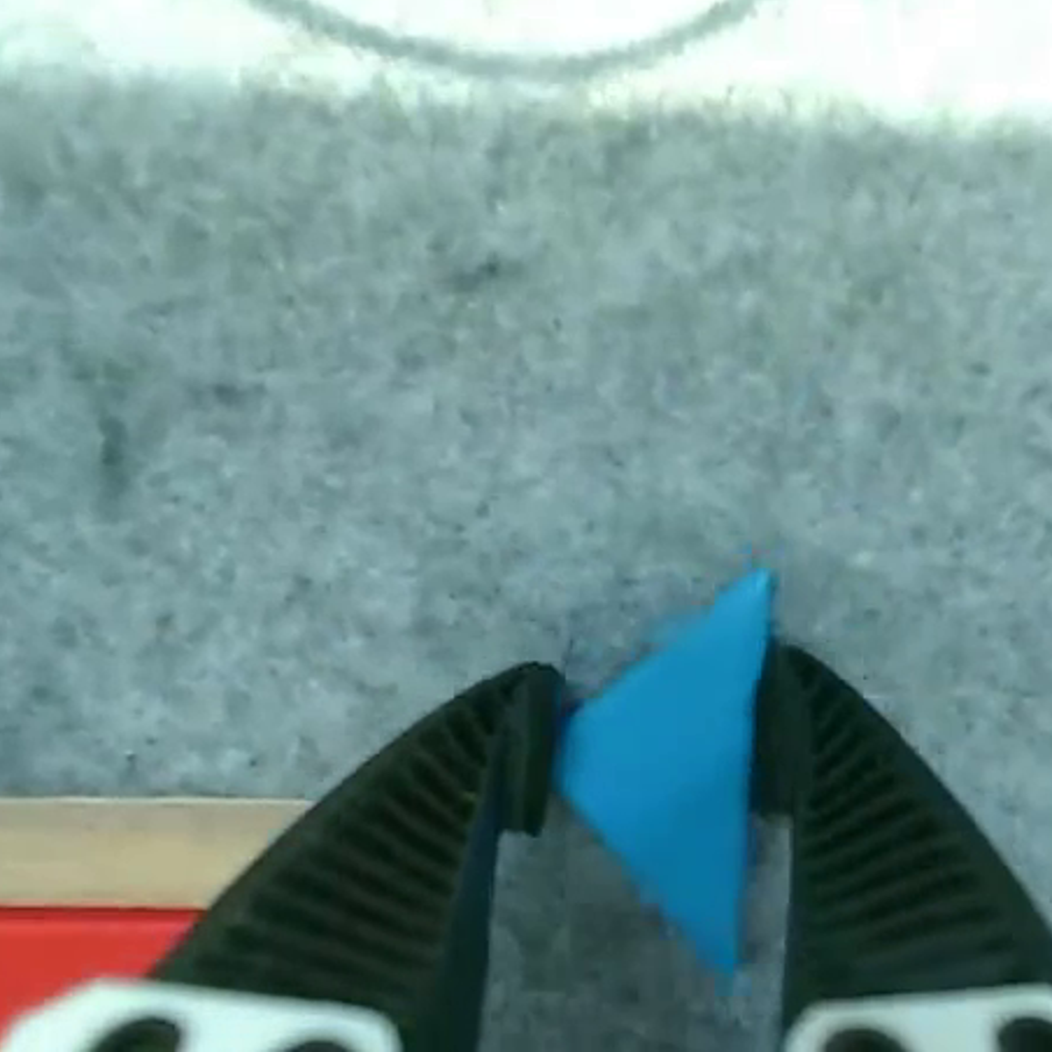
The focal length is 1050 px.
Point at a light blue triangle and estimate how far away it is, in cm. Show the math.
Position in the image: (676, 750)
Edges: (560, 755), (750, 773)
Size in pixels = √((750 - 560)² + (773 - 755)²) = 191 px
Real size ≈ 2.0 cm
Distance from the camera = focal length × real size / size in pixels = 1050 × 2.0 / 191 = 11.0 cm
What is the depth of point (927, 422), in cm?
11.2
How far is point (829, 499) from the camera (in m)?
0.114
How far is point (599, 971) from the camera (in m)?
0.126
